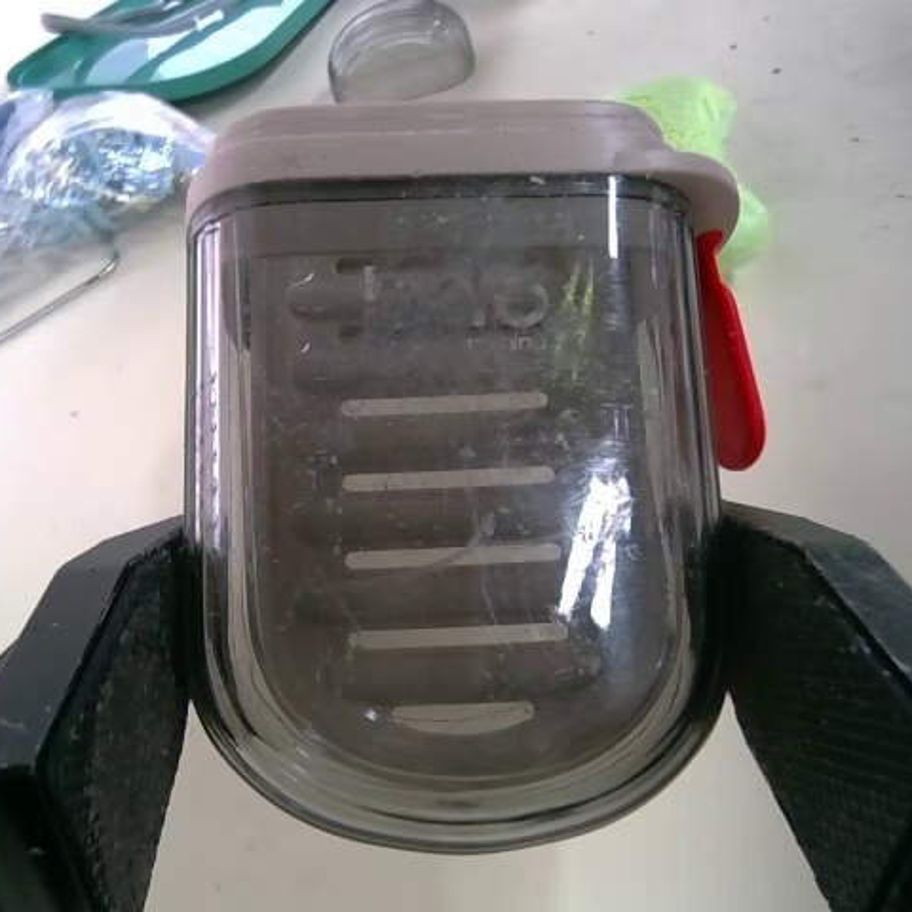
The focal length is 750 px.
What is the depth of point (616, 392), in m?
0.09
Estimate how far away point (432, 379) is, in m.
0.09
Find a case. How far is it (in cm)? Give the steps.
Position in the image: (403, 48)
Edges: (329, 51), (472, 51)
Apparent span = 472 - 329 = 143 px
Physical span ≈ 6.7 cm
Distance = focal length · physical span / apparent span = 750 · 6.7 / 143 = 35.1 cm
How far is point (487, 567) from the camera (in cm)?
8.5
